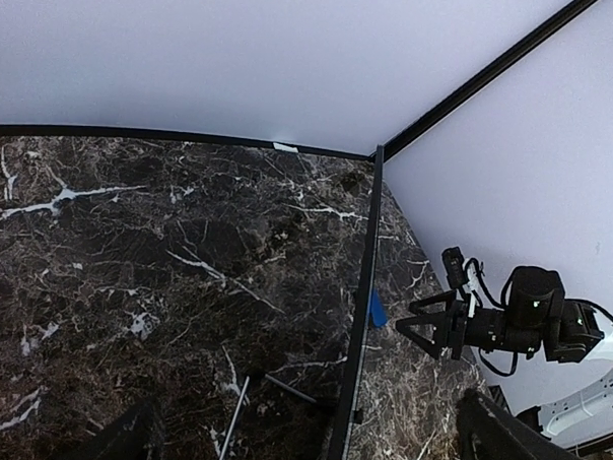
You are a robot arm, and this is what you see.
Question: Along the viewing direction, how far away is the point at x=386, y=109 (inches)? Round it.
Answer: Approx. 29 in

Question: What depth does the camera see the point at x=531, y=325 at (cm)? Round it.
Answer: Approx. 37 cm

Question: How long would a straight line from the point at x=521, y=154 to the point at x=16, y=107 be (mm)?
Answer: Approx. 970 mm

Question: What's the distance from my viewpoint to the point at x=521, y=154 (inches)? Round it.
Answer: Approx. 29 in

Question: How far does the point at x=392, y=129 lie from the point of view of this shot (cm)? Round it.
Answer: Approx. 86 cm

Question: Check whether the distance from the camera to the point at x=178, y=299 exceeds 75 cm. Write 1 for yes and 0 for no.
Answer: 0

